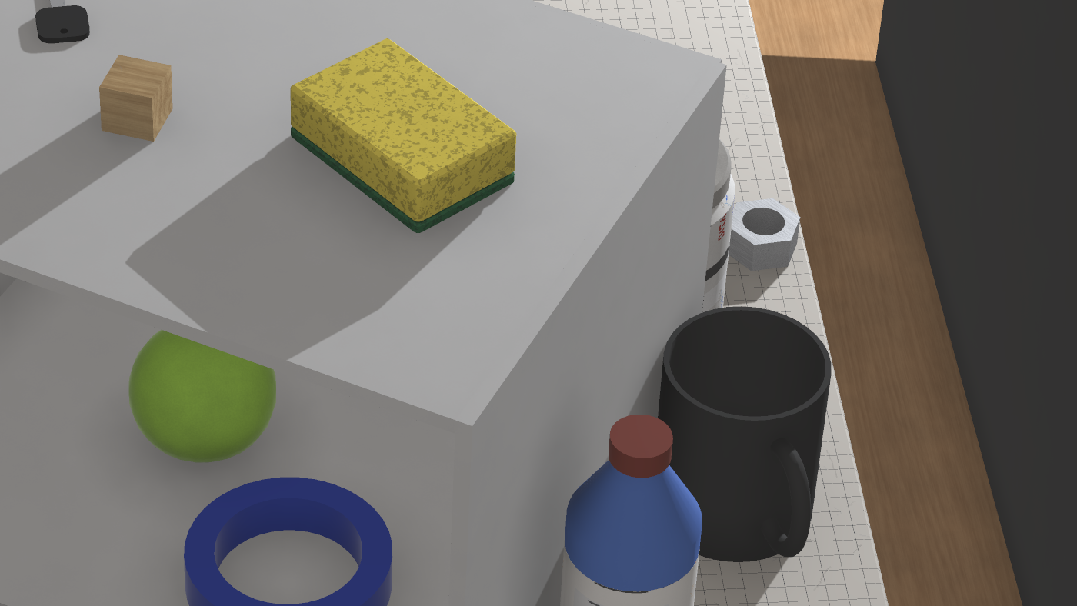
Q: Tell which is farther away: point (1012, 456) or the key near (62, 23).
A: The more distant is point (1012, 456).
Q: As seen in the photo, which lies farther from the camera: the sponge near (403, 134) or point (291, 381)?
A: Point (291, 381), it's more distant.
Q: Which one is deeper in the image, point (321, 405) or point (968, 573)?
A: Point (968, 573) is the more distant one.
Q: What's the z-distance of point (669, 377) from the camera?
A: About 1.76 m from the camera.
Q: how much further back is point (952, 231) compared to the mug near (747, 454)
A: 1.16 m behind.
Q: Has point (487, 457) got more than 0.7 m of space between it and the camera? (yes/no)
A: yes
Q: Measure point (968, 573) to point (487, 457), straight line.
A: They're about 1.24 m apart.
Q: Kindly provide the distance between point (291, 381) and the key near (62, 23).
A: roughly 0.27 m
